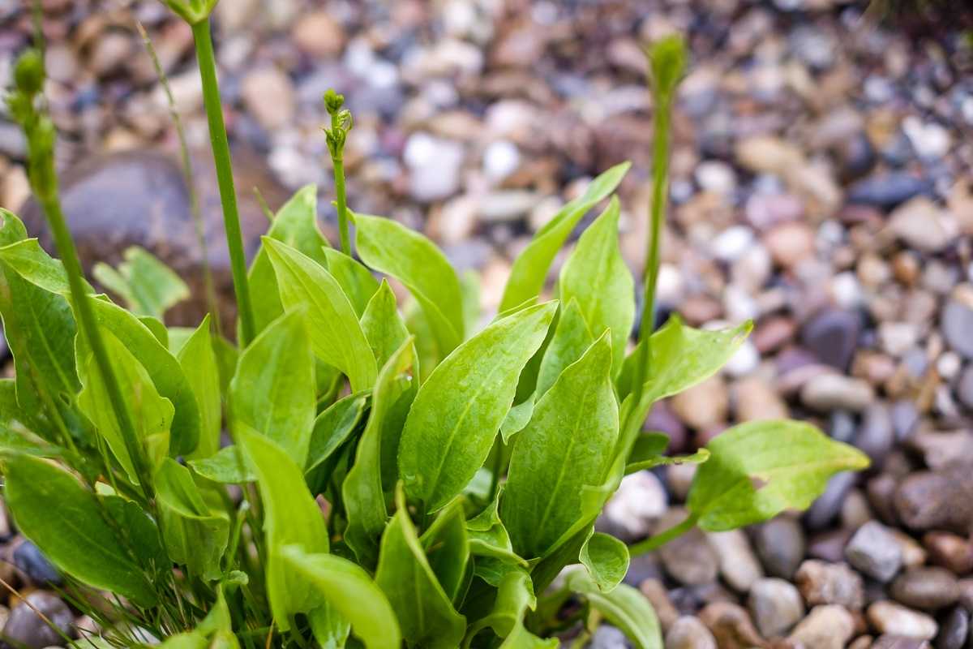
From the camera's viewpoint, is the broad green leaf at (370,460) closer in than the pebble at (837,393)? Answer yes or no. Yes.
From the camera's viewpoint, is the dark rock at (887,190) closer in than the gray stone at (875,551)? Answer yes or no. No.
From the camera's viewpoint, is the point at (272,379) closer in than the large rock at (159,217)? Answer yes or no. Yes.
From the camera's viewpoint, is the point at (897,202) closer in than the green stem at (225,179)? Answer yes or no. No.
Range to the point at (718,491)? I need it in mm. Approx. 626 mm.
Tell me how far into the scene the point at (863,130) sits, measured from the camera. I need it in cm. Approx. 99 cm.
